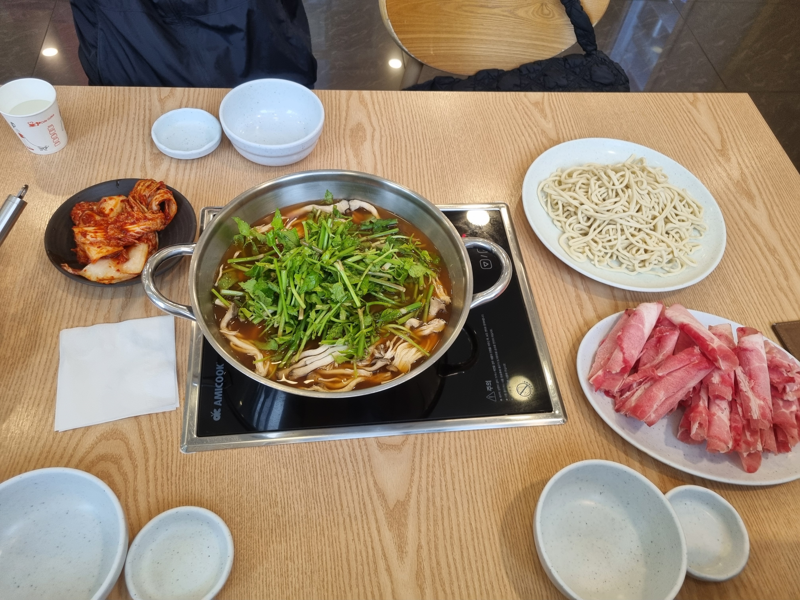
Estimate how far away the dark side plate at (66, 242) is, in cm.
73.0
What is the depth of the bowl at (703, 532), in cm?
60.9
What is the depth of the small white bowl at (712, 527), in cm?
60.9
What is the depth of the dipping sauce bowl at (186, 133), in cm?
83.3
